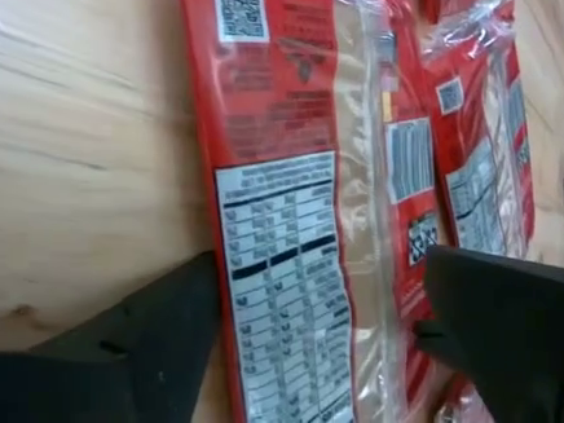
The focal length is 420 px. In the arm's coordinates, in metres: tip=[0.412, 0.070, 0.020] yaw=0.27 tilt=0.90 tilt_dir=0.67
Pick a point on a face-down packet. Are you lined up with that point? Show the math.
Face-down packet: at (303, 216)
Where the gripper would land if lowered straight down: (296, 264)
Gap right in the picture: about 0.003 m
Gap up in the picture: about 0.013 m
Picture right, in the arm's axes = (cos(yaw), sin(yaw)) = (cos(0.27), sin(0.27)) = (0.964, 0.267)
Picture up, in the arm's axes = (-sin(yaw), cos(yaw)) = (-0.267, 0.964)
Move = gap right * picture right + gap up * picture up = 0.003 * (0.964, 0.267) + 0.013 * (-0.267, 0.964) = (-0.001, 0.013) m
New position = tip + move = (0.412, 0.070) + (-0.001, 0.013) = (0.411, 0.083) m
Distance to move = sqrt((-0.001)^2 + 0.013^2) = 0.013 m
Lined up (within 0.02 m)? 0.013 < 0.02, so yes
